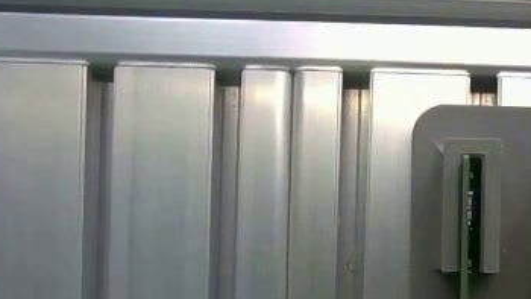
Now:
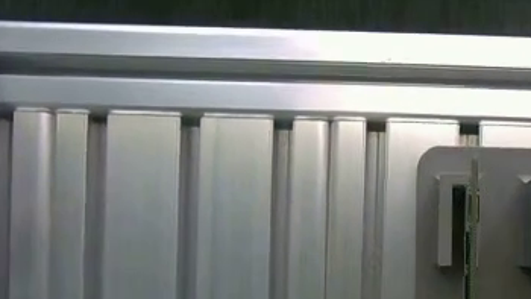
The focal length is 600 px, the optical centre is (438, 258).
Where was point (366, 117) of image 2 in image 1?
[342, 66]
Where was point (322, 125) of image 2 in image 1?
[281, 77]
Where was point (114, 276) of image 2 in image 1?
out of view
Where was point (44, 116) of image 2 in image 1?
out of view
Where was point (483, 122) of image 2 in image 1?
[502, 73]
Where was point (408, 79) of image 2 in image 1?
[401, 16]
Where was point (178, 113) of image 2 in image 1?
[84, 60]
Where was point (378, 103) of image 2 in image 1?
[359, 48]
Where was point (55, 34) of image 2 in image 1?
out of view
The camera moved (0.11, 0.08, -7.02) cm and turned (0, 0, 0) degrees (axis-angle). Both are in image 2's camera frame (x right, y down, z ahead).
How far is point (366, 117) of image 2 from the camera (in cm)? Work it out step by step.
In image 1: (342, 66)
Lens distortion: small
Without the rotation = (342, 66) rotated by (0, 0, 0) degrees = (342, 66)
Parallax in y = 66 - 117 = -51 px
Pixels from centre = 66 - 258 = -192 px
Depth = (focal length × move down - pixels from centre × move ahead) / parallax = (600 × 0.08 - (-192) × (-7.02)) / (-51) = (48 - 1347.84) / (-51) = -1299.84 / (-51) = 25.5 cm
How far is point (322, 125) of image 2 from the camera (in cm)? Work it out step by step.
In image 1: (281, 77)
Lens distortion: small
Without the rotation = (281, 77) rotated by (0, 0, 0) degrees = (281, 77)
Parallax in y = 77 - 125 = -48 px
Pixels from centre = 77 - 258 = -181 px
Depth = (focal length × move down - pixels from centre × move ahead) / parallax = (600 × 0.08 - (-181) × (-7.02)) / (-48) = (48 - 1270.62) / (-48) = -1222.62 / (-48) = 25.5 cm
